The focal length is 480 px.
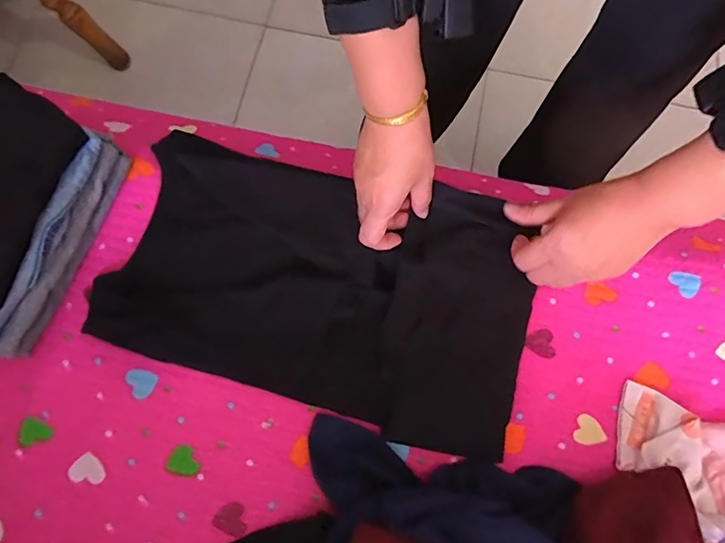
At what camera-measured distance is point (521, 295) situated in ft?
1.593

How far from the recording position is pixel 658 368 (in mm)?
505

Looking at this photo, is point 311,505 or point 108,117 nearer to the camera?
point 311,505

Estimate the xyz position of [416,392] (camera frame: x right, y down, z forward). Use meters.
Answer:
(0.053, 0.118, 0.469)

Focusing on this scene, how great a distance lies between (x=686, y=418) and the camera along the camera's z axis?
1.564 feet

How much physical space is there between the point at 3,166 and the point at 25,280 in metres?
0.111

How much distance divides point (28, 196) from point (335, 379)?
341 mm

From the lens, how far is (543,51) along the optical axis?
1052 millimetres

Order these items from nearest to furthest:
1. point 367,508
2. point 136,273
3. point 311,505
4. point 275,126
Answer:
point 367,508 → point 311,505 → point 136,273 → point 275,126

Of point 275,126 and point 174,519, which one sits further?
point 275,126

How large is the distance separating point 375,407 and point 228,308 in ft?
0.597

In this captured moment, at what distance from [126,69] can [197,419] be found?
88.8 centimetres

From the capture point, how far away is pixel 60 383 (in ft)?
1.609

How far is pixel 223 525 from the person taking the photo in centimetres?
46.1

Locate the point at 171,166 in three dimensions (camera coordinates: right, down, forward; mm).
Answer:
(-211, -116, 533)

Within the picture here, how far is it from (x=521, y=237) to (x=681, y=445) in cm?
25.2

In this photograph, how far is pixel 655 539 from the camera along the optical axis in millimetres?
393

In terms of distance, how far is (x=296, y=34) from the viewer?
43.12 inches

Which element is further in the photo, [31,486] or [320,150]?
[320,150]

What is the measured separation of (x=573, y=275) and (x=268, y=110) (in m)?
0.801

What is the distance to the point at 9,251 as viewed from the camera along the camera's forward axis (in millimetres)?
449

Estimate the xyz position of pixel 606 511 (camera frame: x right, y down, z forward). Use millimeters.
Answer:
(212, 209, 420)

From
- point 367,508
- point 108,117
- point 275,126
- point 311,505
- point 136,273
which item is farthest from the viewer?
point 275,126
